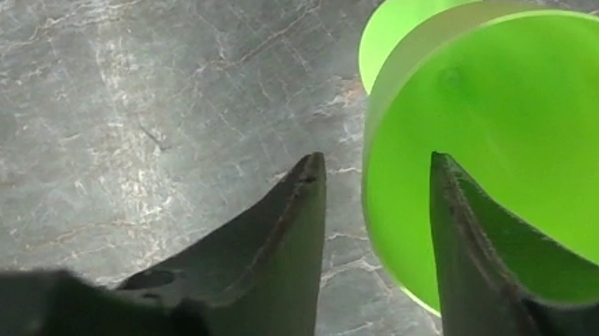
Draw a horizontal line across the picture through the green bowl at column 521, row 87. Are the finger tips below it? Yes.
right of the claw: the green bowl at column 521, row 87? Yes
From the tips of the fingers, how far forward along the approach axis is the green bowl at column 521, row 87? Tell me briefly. Something like 4.9 centimeters.
